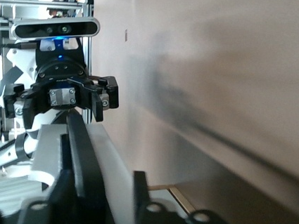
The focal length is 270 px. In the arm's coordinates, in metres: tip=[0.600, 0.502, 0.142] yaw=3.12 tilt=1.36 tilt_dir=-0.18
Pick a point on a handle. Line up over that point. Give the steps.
Handle: at (78, 149)
Going straight down, the gripper lands at: (297, 168)
Error right in the image: about 0.005 m (as if seen from straight overhead; perspective puts the point's pixel left of the landing spot)
Error up in the image: about 0.024 m
Image right, in the arm's axes = (cos(yaw), sin(yaw)) = (cos(3.12), sin(3.12)) = (-1.000, 0.022)
Image up, in the arm's axes = (-sin(yaw), cos(yaw)) = (-0.022, -1.000)
Move = error right * image right + error up * image up = 0.005 * (-1.000, 0.022) + 0.024 * (-0.022, -1.000) = (-0.006, -0.024) m
New position = tip + move = (0.600, 0.502) + (-0.006, -0.024) = (0.594, 0.478) m
Length of the move = sqrt((-0.006)^2 + (-0.024)^2) = 0.025 m
Lined up before moving (within 0.02 m)? 0.025 >= 0.02, so no
